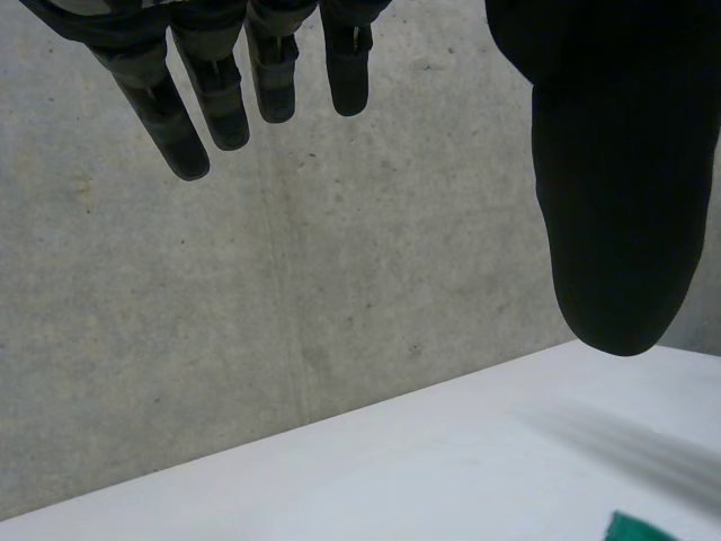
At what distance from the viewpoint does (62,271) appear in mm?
574

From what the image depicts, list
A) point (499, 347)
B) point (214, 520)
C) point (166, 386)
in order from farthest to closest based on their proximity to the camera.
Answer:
point (499, 347) → point (166, 386) → point (214, 520)

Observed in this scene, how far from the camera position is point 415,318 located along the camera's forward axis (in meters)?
0.786

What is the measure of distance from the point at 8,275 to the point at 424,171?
62.8 cm

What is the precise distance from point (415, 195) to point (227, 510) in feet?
1.806

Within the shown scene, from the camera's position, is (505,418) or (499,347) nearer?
(505,418)

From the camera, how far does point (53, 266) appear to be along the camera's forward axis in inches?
22.44

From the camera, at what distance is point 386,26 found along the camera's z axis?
74.0cm

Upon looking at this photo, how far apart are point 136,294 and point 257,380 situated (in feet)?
0.703

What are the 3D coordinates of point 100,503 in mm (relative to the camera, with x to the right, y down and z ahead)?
(-335, 294, 562)

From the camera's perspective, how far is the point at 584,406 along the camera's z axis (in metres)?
0.619

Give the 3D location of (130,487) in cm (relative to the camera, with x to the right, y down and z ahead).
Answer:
(-31.2, 28.7, 59.0)

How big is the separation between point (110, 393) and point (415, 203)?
552 mm

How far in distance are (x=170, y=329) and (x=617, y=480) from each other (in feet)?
1.894

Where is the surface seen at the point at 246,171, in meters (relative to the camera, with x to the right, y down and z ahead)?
(-0.173, -0.153, 0.661)

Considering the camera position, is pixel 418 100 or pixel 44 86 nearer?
pixel 44 86

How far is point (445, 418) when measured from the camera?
2.133ft

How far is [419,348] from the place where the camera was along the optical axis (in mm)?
792

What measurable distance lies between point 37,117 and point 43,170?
67mm

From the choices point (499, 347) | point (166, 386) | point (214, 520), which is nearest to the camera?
point (214, 520)

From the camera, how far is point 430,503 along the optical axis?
1.495 ft

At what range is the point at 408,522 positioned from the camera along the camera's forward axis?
0.432 metres
